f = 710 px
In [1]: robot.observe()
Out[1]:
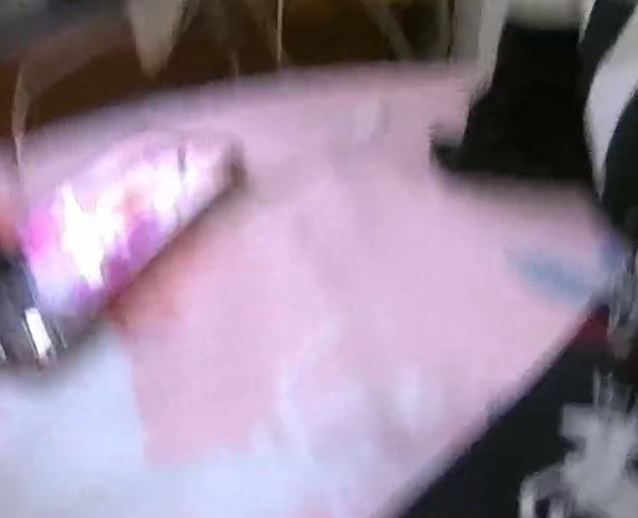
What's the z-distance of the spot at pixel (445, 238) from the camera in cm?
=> 30.0
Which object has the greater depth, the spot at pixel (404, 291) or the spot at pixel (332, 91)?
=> spot at pixel (332, 91)
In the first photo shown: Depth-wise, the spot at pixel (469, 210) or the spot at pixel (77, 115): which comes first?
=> spot at pixel (469, 210)
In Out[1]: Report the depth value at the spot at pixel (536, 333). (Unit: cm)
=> 23.9
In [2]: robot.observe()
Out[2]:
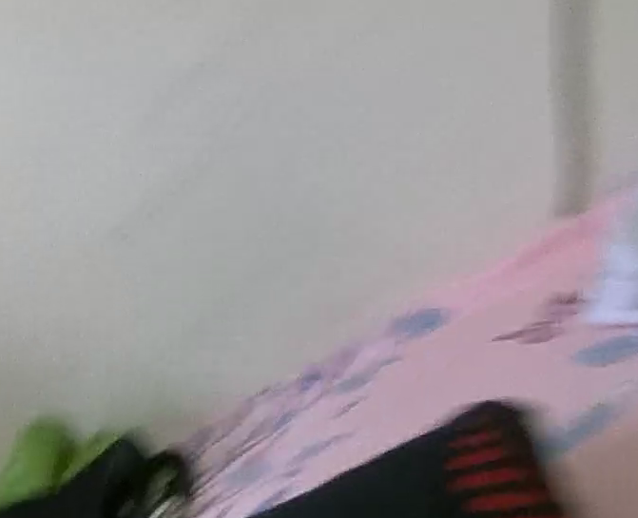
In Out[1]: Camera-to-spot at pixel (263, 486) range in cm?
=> 19.3
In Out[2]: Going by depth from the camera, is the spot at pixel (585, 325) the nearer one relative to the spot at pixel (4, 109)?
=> yep
